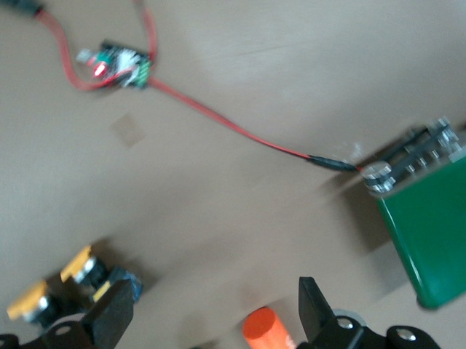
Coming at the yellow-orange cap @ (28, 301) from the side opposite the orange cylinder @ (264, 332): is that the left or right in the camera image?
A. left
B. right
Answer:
A.
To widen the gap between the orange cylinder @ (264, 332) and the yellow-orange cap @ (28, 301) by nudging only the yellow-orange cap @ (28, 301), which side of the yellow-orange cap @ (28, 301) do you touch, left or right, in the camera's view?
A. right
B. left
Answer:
A.
